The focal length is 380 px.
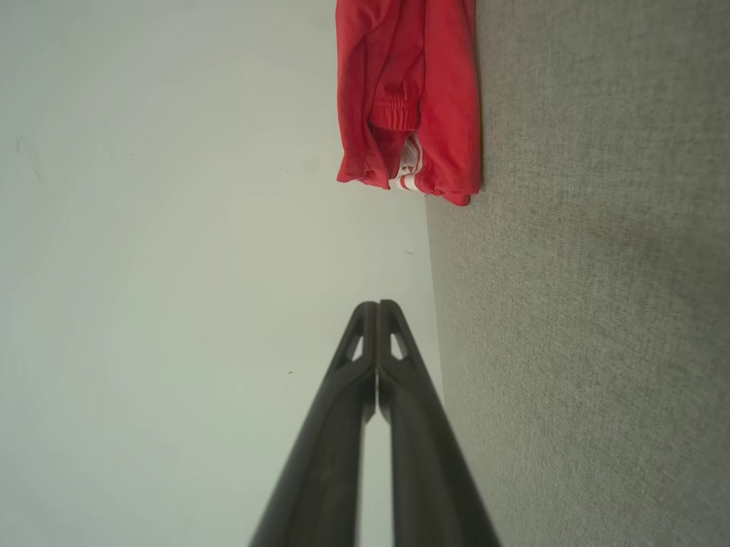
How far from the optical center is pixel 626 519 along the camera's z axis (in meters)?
0.134

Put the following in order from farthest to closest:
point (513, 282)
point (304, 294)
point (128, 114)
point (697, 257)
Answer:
point (304, 294), point (128, 114), point (513, 282), point (697, 257)

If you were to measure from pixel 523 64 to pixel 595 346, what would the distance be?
0.114 m

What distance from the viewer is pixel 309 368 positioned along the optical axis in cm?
64.3

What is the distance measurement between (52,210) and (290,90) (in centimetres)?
33.4

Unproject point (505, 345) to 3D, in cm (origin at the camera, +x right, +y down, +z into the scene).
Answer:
(7.9, 4.1, 20.7)

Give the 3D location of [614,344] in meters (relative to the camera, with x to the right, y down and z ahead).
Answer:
(0.087, 0.025, 0.125)

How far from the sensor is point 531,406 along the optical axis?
19.0 centimetres

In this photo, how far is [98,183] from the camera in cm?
47.8

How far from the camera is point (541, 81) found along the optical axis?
0.137 metres

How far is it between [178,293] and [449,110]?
49.5cm

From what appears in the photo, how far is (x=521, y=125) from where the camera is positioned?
15.5cm

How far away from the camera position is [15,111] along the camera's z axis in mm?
429

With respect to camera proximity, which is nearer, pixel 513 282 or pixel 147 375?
pixel 513 282

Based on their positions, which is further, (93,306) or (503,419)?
(93,306)

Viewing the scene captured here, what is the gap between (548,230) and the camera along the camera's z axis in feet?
0.490

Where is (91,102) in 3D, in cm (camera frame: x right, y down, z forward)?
(-31.2, -19.5, 43.9)

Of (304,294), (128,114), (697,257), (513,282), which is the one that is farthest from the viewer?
(304,294)

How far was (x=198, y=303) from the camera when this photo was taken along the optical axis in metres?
0.568

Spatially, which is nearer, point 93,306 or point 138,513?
point 93,306

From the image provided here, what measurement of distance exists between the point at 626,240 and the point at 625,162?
24 mm

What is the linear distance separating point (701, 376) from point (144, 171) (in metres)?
0.553

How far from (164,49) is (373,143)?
1.163 feet
